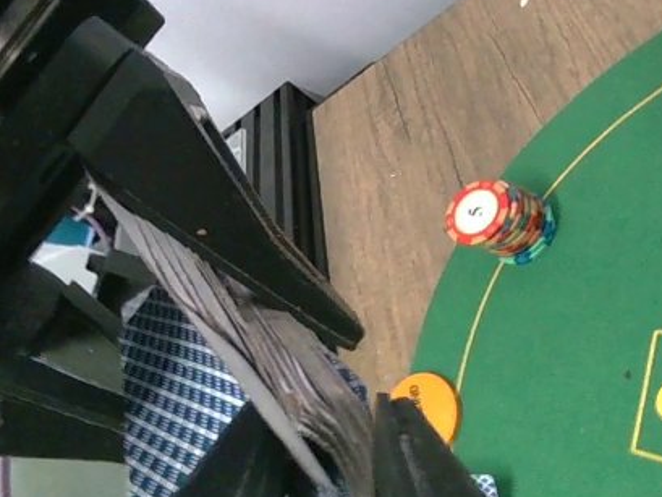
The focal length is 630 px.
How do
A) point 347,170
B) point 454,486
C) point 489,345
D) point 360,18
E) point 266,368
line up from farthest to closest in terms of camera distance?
1. point 360,18
2. point 347,170
3. point 489,345
4. point 266,368
5. point 454,486

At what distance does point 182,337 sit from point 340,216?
0.36 metres

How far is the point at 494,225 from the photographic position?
0.34 metres

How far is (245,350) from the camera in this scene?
102 millimetres

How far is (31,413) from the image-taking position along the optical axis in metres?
0.15

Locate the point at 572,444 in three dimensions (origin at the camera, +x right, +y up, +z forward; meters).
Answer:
(0.112, -0.090, 0.300)

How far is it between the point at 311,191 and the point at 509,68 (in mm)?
188

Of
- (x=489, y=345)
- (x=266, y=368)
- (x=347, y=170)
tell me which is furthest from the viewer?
(x=347, y=170)

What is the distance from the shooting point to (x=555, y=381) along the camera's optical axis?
31.7 cm

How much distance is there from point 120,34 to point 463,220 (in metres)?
0.27

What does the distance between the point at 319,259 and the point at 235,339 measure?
0.38 m

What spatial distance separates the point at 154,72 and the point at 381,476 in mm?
78

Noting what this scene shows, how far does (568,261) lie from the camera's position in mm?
337

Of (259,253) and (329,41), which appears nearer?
(259,253)

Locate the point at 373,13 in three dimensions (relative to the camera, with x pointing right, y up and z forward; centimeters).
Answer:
(4.0, 22.1, 58.3)

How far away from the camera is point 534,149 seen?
0.38 m

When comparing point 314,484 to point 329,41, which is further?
point 329,41

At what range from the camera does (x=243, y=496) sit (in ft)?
0.21

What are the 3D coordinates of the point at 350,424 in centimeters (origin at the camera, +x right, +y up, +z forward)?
(0.2, -2.2, 8.2)

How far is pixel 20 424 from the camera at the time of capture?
151 mm

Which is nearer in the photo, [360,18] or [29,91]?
[29,91]

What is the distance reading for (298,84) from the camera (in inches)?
25.46

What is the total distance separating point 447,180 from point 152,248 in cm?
33.7
